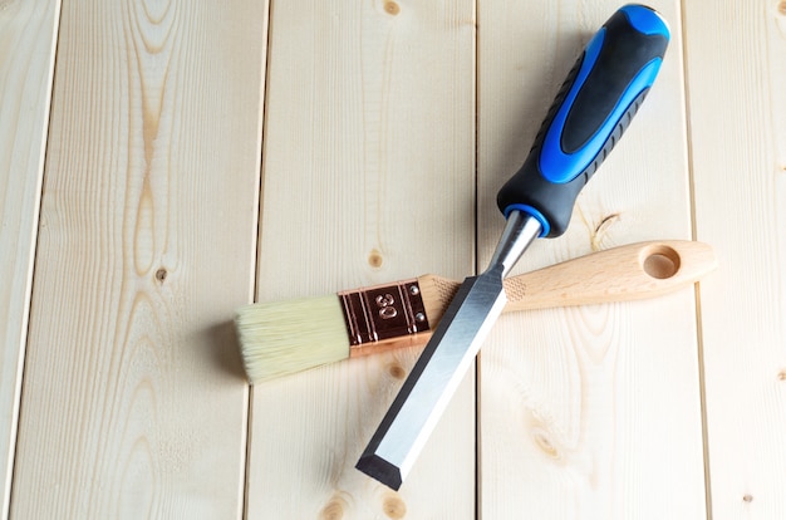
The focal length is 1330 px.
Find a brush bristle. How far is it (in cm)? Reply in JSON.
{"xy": [290, 335], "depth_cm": 61.9}
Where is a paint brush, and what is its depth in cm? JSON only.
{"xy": [431, 297], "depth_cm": 63.1}
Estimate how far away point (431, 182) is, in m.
0.667
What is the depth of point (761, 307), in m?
0.648
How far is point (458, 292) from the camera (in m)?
0.625
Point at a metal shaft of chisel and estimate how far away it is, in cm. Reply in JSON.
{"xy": [445, 359], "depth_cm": 60.4}
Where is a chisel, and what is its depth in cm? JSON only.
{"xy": [529, 219], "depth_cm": 63.0}
